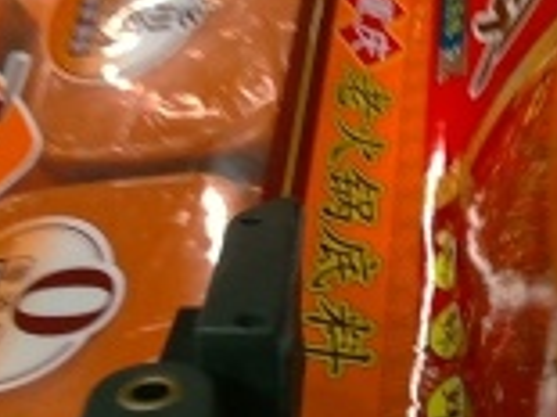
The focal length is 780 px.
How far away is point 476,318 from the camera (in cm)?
8.9

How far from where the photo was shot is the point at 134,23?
0.165m

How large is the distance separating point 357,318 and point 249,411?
0.044 m

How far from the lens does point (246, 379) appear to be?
0.073 m

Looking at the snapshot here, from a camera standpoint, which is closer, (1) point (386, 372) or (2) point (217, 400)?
(2) point (217, 400)

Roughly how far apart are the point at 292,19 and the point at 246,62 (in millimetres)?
13

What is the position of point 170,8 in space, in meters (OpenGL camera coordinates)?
(-0.022, 0.041, -0.164)

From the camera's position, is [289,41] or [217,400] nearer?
[217,400]

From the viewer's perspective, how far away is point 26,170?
0.491 ft

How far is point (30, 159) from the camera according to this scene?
15.1 centimetres

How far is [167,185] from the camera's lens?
0.449ft

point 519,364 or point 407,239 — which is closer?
point 519,364

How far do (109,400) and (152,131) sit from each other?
3.27 inches

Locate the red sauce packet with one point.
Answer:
(472,134)

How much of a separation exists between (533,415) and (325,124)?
0.243 feet

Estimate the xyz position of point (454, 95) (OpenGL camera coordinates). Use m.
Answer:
(0.031, 0.020, -0.133)

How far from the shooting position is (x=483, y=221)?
0.301 ft

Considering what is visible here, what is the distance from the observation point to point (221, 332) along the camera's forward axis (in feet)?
0.238
